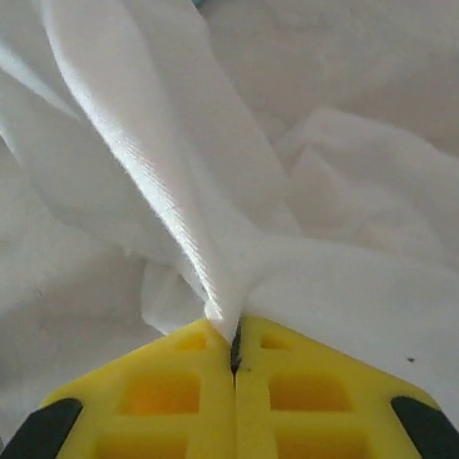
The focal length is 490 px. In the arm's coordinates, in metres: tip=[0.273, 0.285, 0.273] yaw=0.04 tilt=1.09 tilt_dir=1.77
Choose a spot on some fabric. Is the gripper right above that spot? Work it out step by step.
Fabric: pixel (395, 252)
Spot straight below the gripper: (234, 345)
Gap right in the image: about 0.041 m
Gap up in the image: about 0.119 m
Image right, in the arm's axes = (cos(yaw), sin(yaw)) = (cos(0.04), sin(0.04)) = (0.999, 0.040)
Image up, in the arm's axes = (-sin(yaw), cos(yaw)) = (-0.040, 0.999)
Move = gap right * image right + gap up * image up = 0.041 * (0.999, 0.040) + 0.119 * (-0.040, 0.999) = (0.036, 0.121) m
Goal = tip + move = (0.273, 0.285) + (0.036, 0.121) = (0.309, 0.406) m
Distance to move = sqrt(0.036^2 + 0.121^2) = 0.126 m
Lined up (within 0.02 m)? 0.126 >= 0.02, so no
